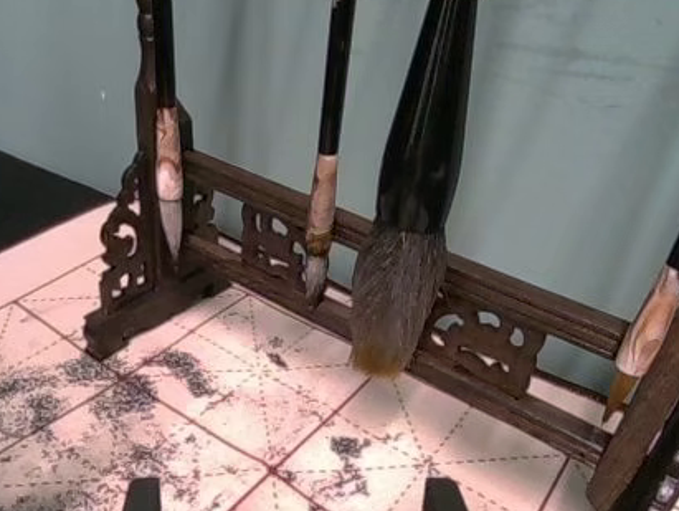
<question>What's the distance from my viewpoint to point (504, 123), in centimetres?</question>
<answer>33</answer>
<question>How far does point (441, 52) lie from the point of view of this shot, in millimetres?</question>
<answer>190</answer>
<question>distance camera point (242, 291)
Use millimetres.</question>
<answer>390</answer>
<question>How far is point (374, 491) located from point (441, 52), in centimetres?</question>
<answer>18</answer>
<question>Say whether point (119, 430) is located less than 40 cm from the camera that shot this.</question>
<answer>Yes.</answer>
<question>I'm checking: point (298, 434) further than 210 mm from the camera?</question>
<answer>Yes.</answer>
